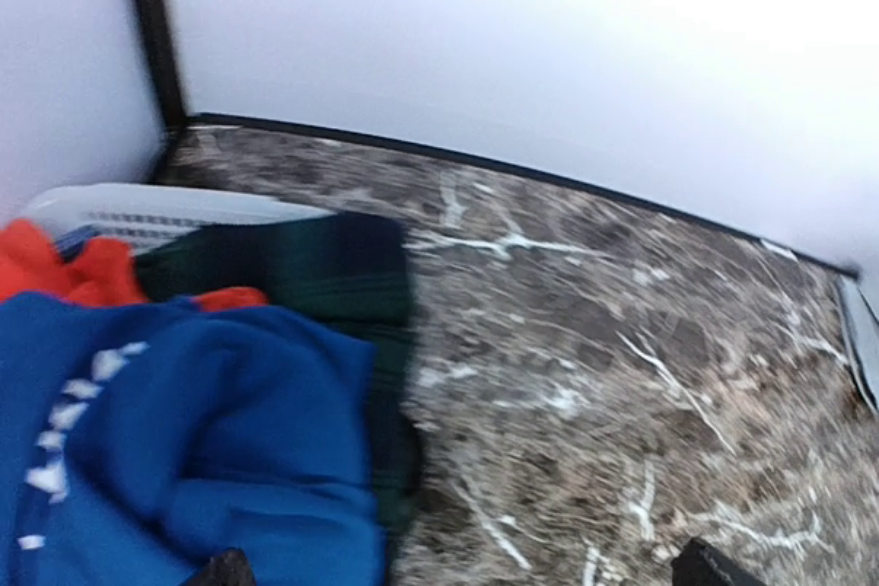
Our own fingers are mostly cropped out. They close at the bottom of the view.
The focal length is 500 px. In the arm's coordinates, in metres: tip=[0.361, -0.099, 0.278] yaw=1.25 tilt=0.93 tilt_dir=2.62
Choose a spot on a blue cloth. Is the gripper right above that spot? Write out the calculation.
Blue cloth: pixel (212, 427)
Going straight down, the gripper lands at: (366, 563)
Error right in the picture ≈ -0.079 m
Error up in the picture ≈ 0.052 m
Picture right, in the arm's axes = (cos(yaw), sin(yaw)) = (cos(1.25), sin(1.25)) = (0.315, 0.949)
Picture up, in the arm's axes = (-sin(yaw), cos(yaw)) = (-0.949, 0.315)
Move = error right × picture right + error up × picture up = -0.079 × (0.315, 0.949) + 0.052 × (-0.949, 0.315) = (-0.074, -0.059) m
Goal = tip + move = (0.361, -0.099) + (-0.074, -0.059) = (0.287, -0.158) m
Length of the move = √((-0.074)² + (-0.059)²) = 0.095 m
Lined up (within 0.02 m)? 0.095 ≥ 0.02, so no
